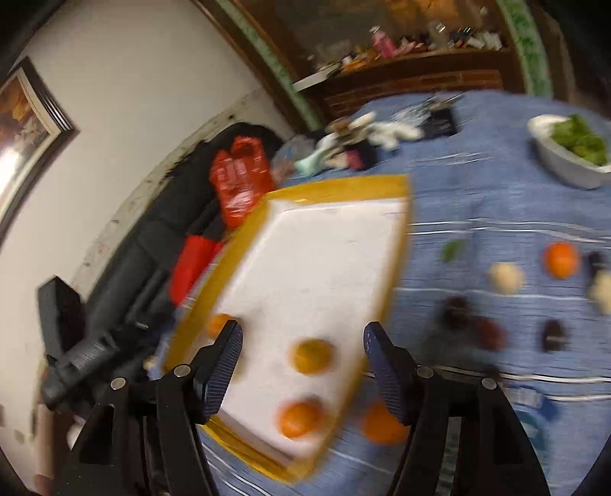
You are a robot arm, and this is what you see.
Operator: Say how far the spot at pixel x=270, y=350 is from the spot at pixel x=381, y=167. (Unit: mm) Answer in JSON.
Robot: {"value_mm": 311}
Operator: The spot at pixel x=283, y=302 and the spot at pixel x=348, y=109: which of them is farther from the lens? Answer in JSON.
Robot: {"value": "spot at pixel x=348, y=109"}
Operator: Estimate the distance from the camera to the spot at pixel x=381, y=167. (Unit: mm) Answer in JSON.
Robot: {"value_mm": 338}
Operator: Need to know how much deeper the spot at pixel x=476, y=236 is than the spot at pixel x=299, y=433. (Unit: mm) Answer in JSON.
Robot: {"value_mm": 41}
